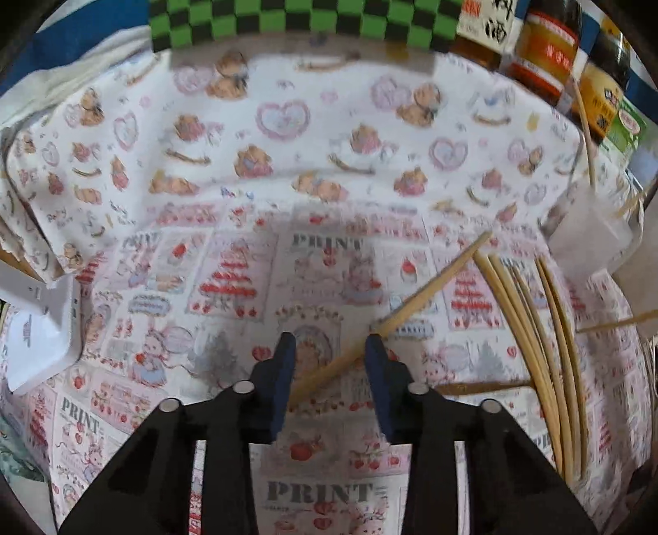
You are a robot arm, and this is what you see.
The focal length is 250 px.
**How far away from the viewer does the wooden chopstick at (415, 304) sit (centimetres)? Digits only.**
16.2

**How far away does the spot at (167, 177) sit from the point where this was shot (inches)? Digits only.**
6.7

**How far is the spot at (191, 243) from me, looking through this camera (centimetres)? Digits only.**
17.6

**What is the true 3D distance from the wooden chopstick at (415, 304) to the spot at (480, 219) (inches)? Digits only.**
5.7

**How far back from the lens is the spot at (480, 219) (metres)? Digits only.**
0.228

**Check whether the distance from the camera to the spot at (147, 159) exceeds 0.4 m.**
No.

